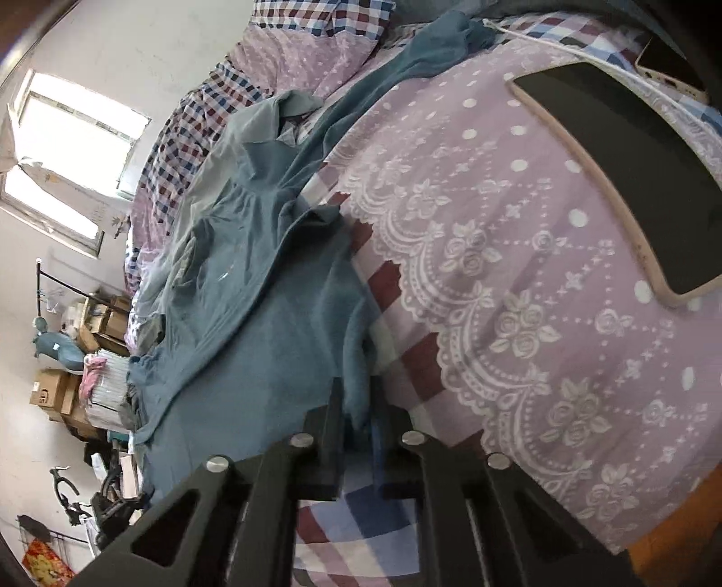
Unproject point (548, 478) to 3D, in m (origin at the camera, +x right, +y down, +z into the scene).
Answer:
(0.069, 0.059, 0.069)

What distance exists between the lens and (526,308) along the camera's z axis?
3.57 inches

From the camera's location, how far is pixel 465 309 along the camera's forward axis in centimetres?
10.6

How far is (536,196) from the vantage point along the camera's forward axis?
0.096 meters

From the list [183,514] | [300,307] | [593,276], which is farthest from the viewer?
[300,307]

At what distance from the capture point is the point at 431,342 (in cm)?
11.3

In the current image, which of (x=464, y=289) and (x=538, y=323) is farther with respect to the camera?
(x=464, y=289)

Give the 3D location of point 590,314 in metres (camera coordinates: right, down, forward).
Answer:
(0.084, 0.000, 0.074)

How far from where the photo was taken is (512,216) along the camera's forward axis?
0.102m

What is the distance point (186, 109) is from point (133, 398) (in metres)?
0.899

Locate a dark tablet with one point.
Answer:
[631, 181]

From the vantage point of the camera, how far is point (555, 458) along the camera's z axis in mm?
70

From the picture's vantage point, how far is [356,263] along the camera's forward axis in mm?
160

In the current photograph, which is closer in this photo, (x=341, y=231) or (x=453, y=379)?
(x=453, y=379)

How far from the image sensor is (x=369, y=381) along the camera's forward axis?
0.115 m

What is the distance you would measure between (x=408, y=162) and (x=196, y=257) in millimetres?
432

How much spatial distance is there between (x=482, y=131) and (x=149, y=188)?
109.0cm

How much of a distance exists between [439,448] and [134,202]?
47.40 inches
